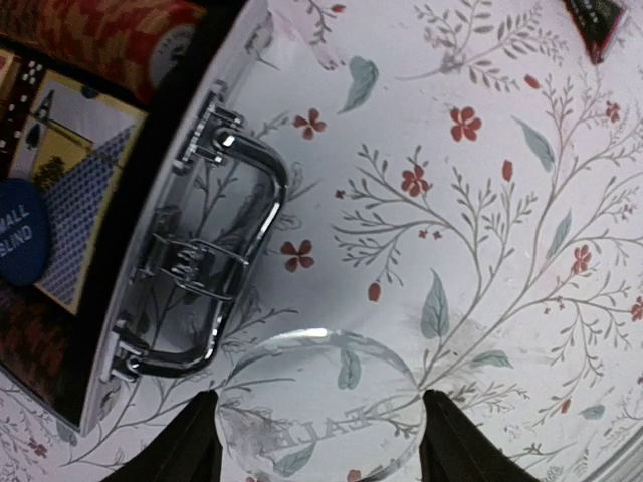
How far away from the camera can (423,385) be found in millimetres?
148

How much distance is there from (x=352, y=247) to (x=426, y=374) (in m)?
0.071

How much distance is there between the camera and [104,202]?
0.371 ft

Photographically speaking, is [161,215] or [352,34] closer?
[161,215]

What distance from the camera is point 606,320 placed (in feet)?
0.486

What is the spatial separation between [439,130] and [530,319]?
0.104 meters

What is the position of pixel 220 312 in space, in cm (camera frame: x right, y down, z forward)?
(-4.0, 3.1, 13.2)

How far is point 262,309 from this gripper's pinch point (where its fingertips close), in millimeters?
59

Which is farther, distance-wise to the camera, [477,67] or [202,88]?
[477,67]

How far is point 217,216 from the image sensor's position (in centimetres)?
14.0

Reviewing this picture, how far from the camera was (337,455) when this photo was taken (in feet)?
0.496

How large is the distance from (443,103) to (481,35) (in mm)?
45

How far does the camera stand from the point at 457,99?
13.6 centimetres

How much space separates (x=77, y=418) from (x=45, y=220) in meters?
0.089

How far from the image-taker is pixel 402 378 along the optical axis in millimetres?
147

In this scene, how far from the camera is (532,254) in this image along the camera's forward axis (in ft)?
0.470

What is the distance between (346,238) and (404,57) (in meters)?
0.084

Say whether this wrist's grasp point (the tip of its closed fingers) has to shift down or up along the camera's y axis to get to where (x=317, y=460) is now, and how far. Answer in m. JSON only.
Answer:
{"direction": "down", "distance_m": 0.063}

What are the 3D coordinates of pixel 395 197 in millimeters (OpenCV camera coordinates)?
(32, -16, 140)

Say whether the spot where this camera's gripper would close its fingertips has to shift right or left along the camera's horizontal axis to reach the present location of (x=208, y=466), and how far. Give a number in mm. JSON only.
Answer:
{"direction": "left", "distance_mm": 32}

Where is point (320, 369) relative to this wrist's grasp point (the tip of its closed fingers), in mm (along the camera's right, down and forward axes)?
(1, 8, 53)

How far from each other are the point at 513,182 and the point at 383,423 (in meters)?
0.131

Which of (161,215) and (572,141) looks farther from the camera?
(572,141)

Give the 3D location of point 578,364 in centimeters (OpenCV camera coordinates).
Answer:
(15.0, 7.4, 15.0)

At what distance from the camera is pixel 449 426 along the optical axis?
7.0cm
